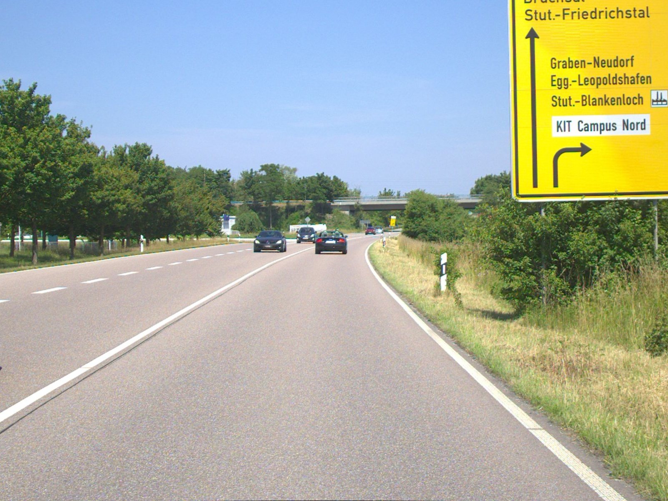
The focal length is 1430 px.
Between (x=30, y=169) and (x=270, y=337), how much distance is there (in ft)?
149

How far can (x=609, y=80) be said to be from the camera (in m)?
22.7

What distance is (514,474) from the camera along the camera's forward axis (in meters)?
8.84

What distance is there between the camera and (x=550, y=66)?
22.7 meters

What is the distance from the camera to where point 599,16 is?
22716 millimetres

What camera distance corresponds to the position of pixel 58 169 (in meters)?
63.3

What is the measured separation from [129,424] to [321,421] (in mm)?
1471

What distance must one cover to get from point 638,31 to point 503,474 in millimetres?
15103

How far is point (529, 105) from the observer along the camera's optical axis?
2278 centimetres

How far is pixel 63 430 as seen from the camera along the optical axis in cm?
1052

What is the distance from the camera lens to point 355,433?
10523mm

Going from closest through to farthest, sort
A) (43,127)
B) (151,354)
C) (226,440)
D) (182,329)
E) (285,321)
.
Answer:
(226,440) → (151,354) → (182,329) → (285,321) → (43,127)

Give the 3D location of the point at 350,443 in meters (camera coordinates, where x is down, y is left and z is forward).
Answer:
(1.35, -0.12, 10.08)

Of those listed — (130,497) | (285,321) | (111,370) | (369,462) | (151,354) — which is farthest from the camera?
(285,321)

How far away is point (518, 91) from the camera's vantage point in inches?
893

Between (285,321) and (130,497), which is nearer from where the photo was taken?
(130,497)

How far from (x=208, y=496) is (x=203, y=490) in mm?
163

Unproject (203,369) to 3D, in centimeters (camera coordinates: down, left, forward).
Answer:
(124, 137, 1504)

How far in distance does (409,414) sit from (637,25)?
12847mm

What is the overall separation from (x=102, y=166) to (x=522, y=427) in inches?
2582

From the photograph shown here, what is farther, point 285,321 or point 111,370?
point 285,321

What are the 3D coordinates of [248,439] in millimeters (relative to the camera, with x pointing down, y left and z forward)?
(1337, 609, 10164)

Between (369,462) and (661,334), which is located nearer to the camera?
(369,462)
